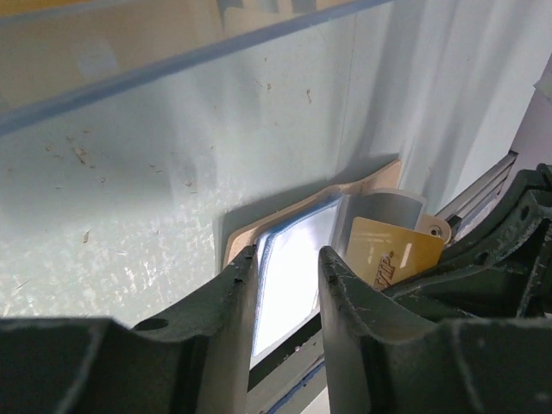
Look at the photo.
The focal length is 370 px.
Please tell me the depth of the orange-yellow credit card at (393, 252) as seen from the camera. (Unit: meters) 0.225 m
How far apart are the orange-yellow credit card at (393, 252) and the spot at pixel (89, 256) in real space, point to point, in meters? 0.167 m
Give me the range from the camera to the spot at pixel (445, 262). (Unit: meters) 0.213 m
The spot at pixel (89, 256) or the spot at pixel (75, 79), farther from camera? The spot at pixel (89, 256)
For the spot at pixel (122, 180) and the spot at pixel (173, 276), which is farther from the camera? The spot at pixel (173, 276)
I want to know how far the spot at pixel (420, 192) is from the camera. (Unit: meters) 0.338 m
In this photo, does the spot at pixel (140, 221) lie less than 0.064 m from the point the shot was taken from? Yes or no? No
